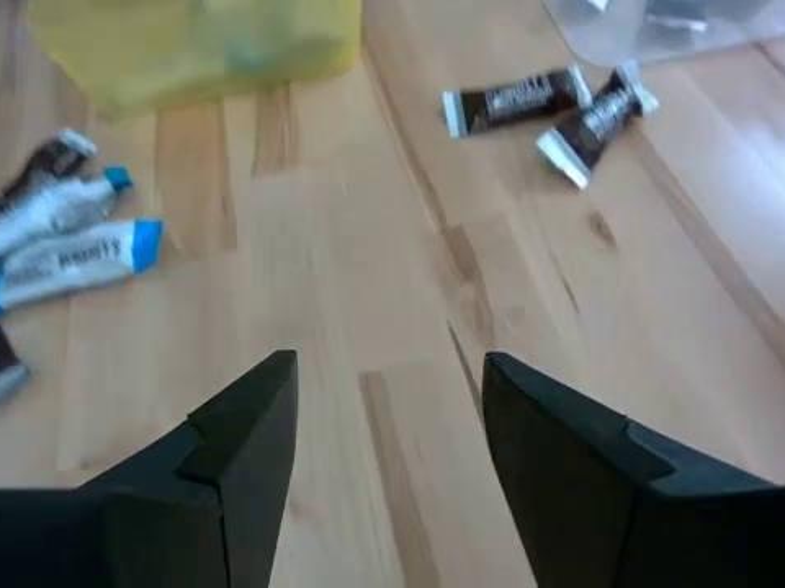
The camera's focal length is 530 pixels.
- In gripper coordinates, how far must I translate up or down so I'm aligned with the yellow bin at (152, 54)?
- up: 77 millimeters
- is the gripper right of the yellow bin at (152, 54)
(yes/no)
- yes
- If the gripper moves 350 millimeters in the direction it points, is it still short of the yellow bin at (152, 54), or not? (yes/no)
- no
